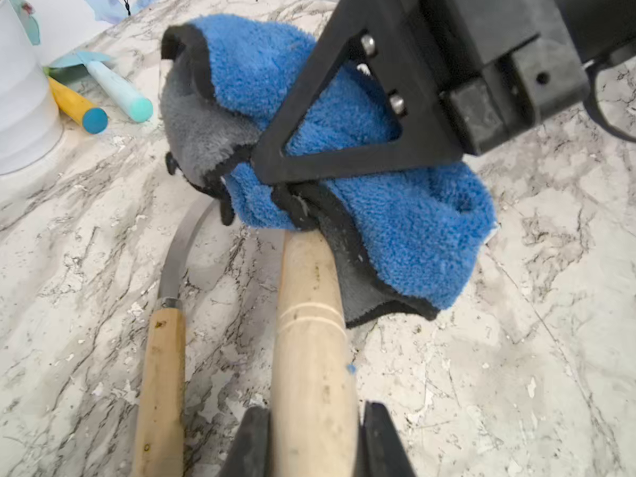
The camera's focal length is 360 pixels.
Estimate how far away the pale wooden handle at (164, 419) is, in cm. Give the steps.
Physical size ~ 2.1 cm
Edge pixels: (137, 419), (181, 420)
Apparent size = sqrt((181 - 137)**2 + (420 - 419)**2) = 44 px
Distance from the camera = focal length * physical size / apparent size = 360 * 2.1 / 44 = 17.2 cm
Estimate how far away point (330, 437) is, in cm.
7.0
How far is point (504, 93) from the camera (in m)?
0.089
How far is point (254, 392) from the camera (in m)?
0.203
